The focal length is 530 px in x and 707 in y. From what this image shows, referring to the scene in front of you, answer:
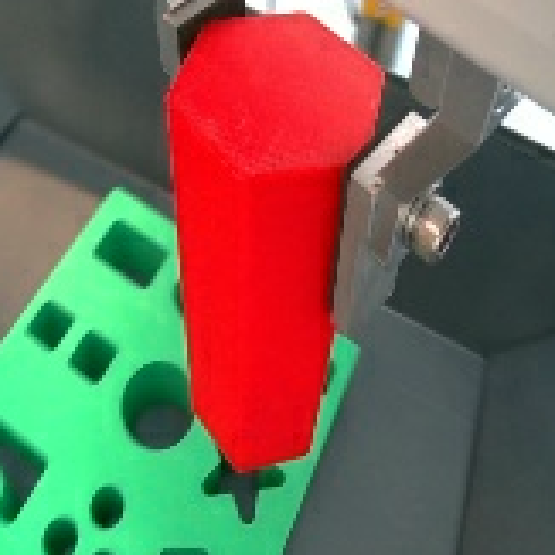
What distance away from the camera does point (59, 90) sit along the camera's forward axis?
0.514m

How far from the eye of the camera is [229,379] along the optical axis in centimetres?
16.0

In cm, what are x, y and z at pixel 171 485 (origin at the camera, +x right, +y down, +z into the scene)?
(-7.0, 10.4, 34.5)

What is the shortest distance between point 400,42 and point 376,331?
18.5cm

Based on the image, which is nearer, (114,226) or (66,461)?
(66,461)

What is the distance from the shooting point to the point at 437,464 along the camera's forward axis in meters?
0.433

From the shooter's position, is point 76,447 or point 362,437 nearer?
point 76,447

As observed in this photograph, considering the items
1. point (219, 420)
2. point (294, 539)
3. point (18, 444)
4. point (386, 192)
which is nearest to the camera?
point (386, 192)

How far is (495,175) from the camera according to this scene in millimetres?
408

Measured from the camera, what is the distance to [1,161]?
0.512 m

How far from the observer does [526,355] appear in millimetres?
457

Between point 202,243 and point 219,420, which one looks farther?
point 219,420

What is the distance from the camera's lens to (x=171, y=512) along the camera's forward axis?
1.109 feet

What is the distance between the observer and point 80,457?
1.133ft

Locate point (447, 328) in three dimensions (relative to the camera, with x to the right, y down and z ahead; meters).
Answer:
(0.154, 0.035, 0.485)

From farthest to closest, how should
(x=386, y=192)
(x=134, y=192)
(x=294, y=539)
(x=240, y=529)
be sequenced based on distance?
(x=134, y=192) > (x=294, y=539) > (x=240, y=529) > (x=386, y=192)

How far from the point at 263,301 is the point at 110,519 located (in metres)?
0.279

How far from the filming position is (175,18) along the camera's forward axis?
5.62 inches

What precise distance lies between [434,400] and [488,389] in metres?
0.049

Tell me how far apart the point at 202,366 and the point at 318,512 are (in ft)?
0.863

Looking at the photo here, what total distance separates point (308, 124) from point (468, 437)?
37.9 centimetres

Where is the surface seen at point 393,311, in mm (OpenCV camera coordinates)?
(106, 24, 495)

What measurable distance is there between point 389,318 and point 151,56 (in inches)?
10.83
